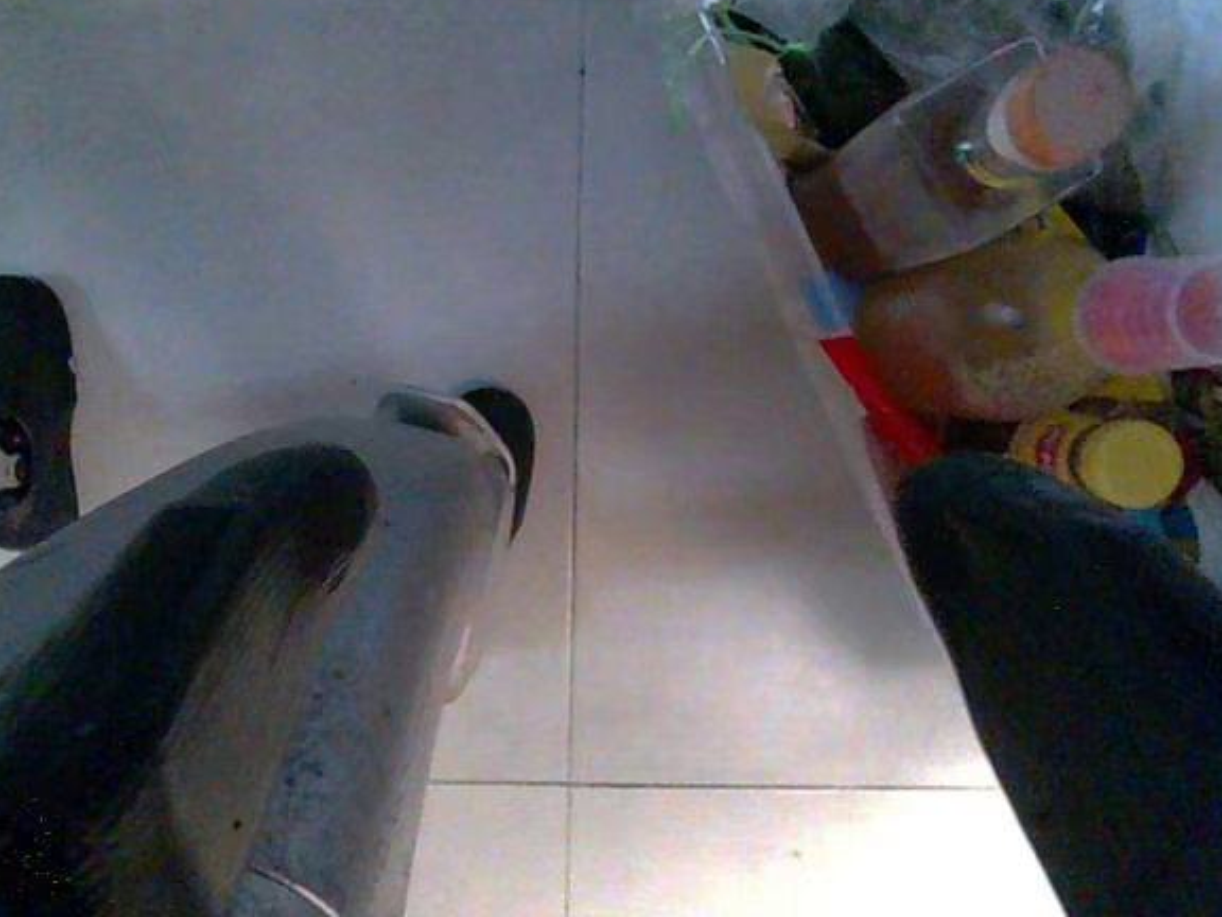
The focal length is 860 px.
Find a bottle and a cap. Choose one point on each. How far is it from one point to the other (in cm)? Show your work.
Bottle: pixel (968, 158), depth ≈ 32.3 cm
Cap: pixel (1127, 465), depth ≈ 33.8 cm
Difference across the image ≈ 13.7 cm
Depth difference = 33.8 - 32.3 = 1.5 cm
Straight-line distance = √(difference across the image² + depth difference²) = √(13.7² + 1.5²) = 13.8 cm
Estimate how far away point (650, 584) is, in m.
0.622
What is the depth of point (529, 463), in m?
0.620
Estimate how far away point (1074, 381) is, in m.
0.327
